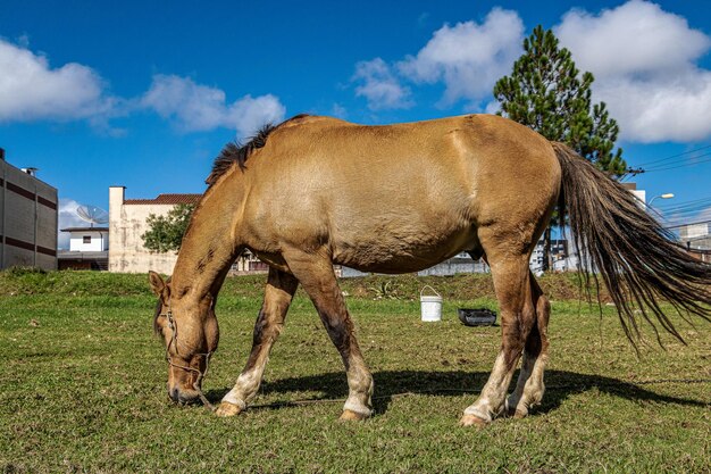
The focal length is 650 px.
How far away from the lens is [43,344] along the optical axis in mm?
10484

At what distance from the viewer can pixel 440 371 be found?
8.22 m

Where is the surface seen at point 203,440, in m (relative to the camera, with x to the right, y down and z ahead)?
(-1.07, 1.44, 4.58)

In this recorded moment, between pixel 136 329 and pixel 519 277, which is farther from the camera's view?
pixel 136 329

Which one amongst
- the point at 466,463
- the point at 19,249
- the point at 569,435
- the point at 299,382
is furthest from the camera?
the point at 19,249

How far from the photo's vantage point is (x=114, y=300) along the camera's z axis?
21750 millimetres

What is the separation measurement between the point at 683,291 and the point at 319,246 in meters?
3.13

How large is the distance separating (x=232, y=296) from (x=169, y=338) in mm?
20913

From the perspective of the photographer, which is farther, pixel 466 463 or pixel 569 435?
pixel 569 435

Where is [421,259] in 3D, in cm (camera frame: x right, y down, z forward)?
(57, 19, 556)

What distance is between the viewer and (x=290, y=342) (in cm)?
1140

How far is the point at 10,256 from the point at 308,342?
1734 inches

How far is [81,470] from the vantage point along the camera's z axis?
3.86m

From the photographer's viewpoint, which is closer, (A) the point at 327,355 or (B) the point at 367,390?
(B) the point at 367,390

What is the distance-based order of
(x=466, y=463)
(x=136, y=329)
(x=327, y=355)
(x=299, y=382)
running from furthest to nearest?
(x=136, y=329)
(x=327, y=355)
(x=299, y=382)
(x=466, y=463)

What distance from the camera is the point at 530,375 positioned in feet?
18.9

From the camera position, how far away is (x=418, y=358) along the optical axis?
950cm

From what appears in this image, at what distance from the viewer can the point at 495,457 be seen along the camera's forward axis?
4039 millimetres

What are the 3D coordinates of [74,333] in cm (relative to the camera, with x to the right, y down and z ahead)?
(-542, 186, 1251)

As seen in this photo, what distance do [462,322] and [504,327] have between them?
10.8 metres

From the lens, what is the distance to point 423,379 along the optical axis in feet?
24.6

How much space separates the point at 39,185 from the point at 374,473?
5778 cm

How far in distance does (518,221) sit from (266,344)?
260cm
